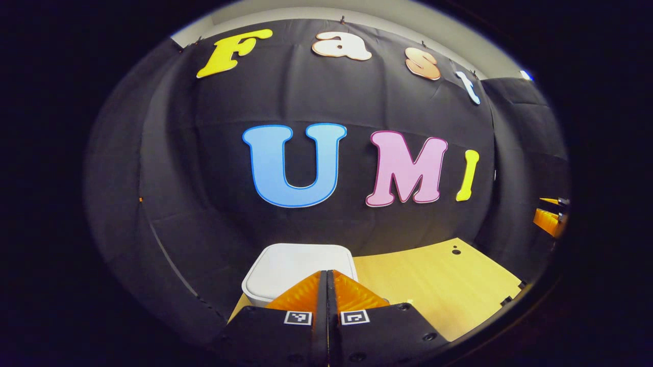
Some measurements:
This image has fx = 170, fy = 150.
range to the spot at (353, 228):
25.1 inches
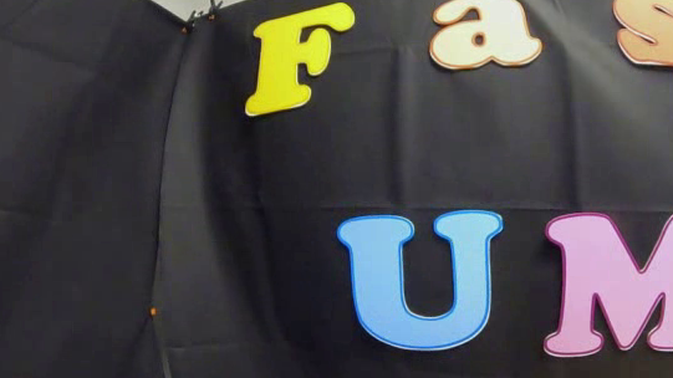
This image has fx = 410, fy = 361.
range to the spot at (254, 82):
39.9 inches
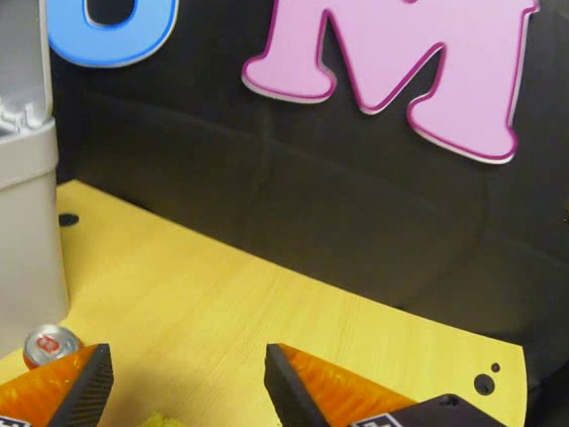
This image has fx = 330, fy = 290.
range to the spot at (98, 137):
23.6 inches
